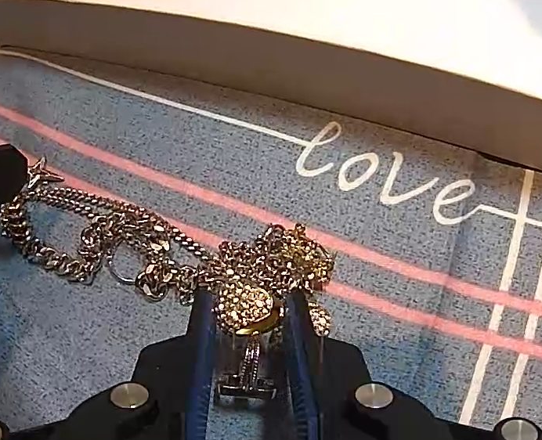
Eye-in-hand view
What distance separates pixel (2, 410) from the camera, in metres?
0.130 metres
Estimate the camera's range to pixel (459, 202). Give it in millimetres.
160 millimetres
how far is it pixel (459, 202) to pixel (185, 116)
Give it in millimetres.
106 millimetres
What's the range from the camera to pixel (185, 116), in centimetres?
17.9 centimetres
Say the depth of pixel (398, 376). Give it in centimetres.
13.8 centimetres
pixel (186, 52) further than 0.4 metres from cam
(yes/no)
no
